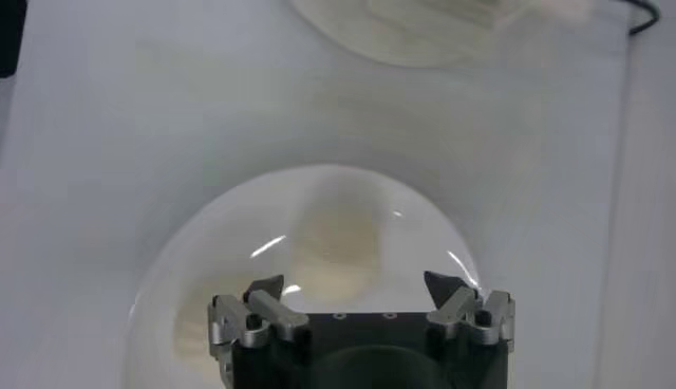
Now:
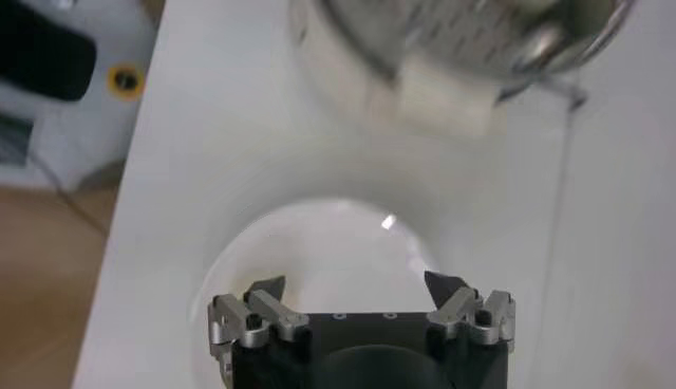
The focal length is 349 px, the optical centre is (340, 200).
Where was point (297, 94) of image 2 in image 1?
[263, 20]
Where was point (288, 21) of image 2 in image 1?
out of view
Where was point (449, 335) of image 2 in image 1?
on the gripper
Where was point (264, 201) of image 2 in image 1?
[225, 175]
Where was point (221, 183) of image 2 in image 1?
[159, 152]
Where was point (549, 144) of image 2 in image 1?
[604, 83]
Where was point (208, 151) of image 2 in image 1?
[137, 106]
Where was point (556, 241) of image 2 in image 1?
[617, 209]
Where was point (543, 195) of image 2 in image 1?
[599, 150]
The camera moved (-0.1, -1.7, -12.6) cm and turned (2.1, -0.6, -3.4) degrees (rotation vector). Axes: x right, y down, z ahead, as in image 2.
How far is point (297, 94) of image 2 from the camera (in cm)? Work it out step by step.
Same point in image 1: (263, 20)
Lens distortion: small
Without the rotation = (263, 20) rotated by (-2.1, 0.6, 3.4) degrees = (278, 32)
Parallax in y = 32 - 94 = -62 px
Pixels from centre = 32 - 200 = -168 px
Depth = (focal length · move down - pixels from centre · move ahead) / parallax = (349 · (-1.7) - (-168) · (-12.6)) / (-62) = (-593.3 - 2116.8) / (-62) = -2710.1 / (-62) = 43.7 cm
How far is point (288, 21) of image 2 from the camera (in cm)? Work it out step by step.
Same point in image 1: out of view, so can't triangulate
Depth by eye ≈ 43.6 cm
